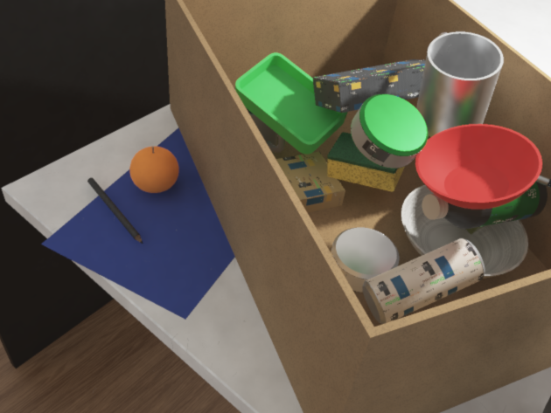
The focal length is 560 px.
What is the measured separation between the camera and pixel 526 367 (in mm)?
607

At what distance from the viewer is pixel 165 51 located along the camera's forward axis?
1.245 meters

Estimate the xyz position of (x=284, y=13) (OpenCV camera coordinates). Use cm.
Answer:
(1.4, -30.4, 87.6)

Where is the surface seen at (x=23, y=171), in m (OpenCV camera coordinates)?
(-0.494, -0.069, 1.124)

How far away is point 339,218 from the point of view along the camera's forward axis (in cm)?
78.2

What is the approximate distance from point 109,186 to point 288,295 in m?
0.359

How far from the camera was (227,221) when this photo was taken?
71.9 centimetres

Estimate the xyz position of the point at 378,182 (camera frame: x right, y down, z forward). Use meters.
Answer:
(0.140, -0.033, 0.760)

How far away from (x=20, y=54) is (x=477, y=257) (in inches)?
32.37

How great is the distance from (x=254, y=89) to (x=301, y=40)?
6.33 inches

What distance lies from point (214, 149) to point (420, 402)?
0.376 meters

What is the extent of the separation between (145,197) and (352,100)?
0.311 meters

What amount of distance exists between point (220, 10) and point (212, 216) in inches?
12.33

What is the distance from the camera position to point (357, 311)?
0.412 m

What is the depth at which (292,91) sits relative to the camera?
831 mm

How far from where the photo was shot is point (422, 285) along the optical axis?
0.618m

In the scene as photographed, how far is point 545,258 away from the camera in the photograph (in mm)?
748

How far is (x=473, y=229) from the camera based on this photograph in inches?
29.32
